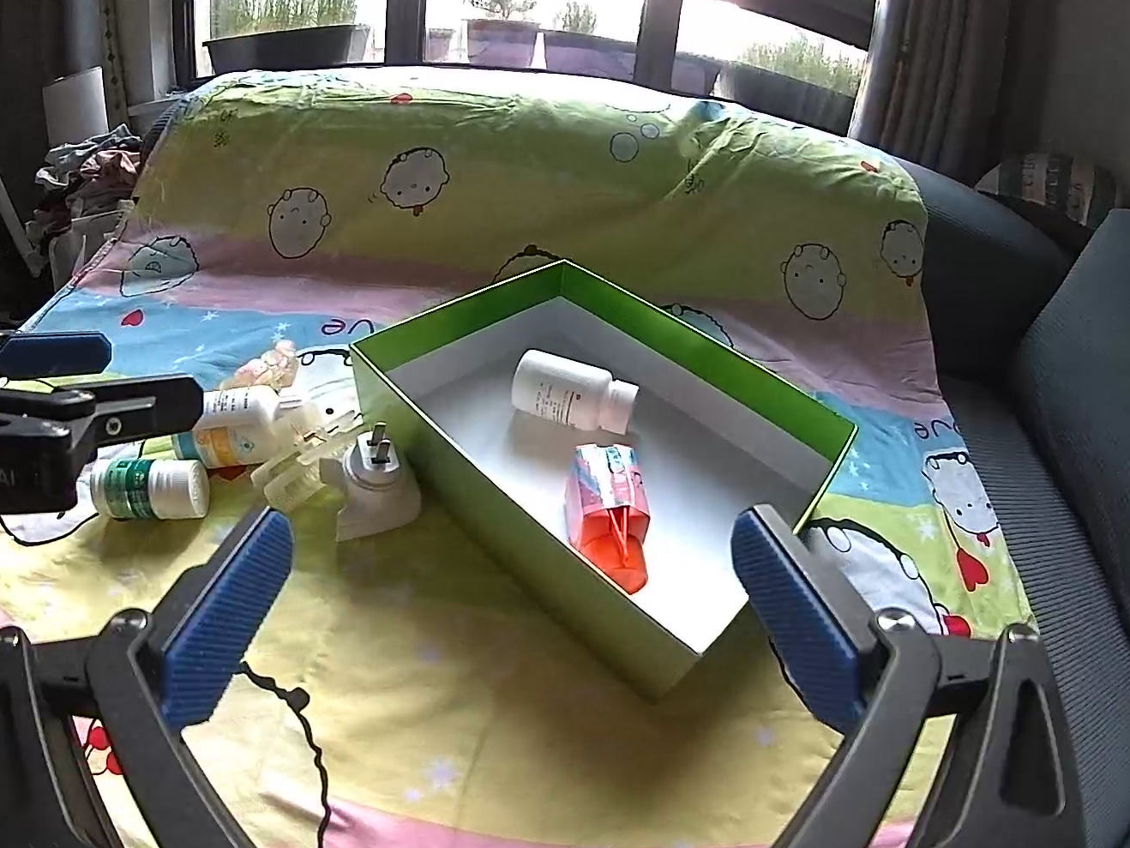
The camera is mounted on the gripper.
> Tell me if the white bottle at 560,389 is wider than 67 mm. (yes/no)
No.
> What's the physical length of the white bottle at 560,389? No need to be exact.
It comes to about 84 mm.
> Which is at a greater distance from the camera, the cartoon-print sheet at 408,737 or the white bottle at 560,389?
The more distant is the white bottle.
> Give me the depth of the box. No need to be exact.
376 mm from the camera.
